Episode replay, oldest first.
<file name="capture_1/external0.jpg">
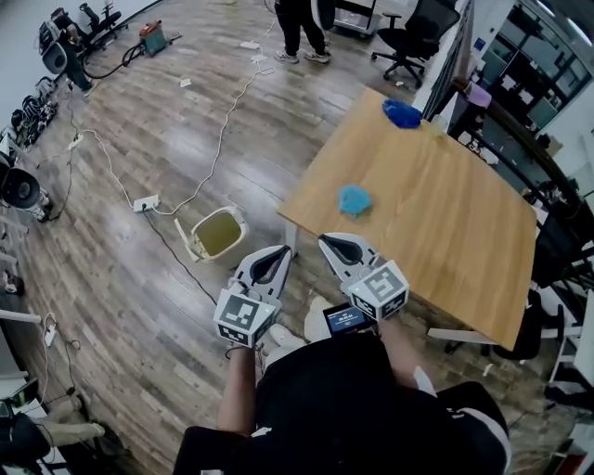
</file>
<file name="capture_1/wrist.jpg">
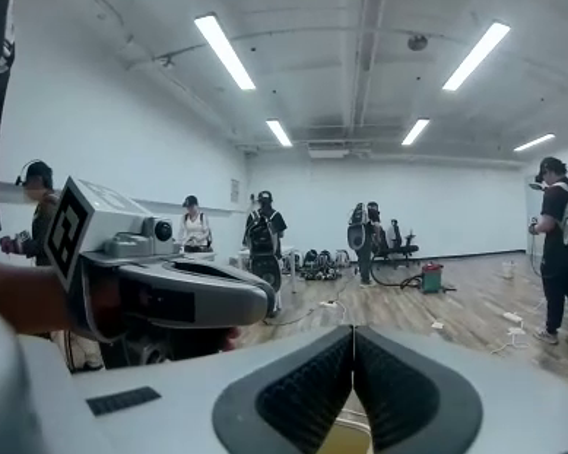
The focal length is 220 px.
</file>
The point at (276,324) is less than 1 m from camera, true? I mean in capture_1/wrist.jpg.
no
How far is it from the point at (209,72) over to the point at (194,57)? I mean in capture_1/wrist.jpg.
0.36 m
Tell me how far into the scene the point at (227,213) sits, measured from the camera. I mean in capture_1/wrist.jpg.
5.18 m
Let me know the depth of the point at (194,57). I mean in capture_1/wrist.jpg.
2.59 m
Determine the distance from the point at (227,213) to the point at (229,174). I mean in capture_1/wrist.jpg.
0.90 m
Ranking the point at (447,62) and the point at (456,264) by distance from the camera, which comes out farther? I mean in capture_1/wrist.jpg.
the point at (456,264)
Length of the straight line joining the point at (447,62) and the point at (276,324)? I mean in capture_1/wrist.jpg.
4.35 m
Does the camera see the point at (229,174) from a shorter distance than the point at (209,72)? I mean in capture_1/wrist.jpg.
no
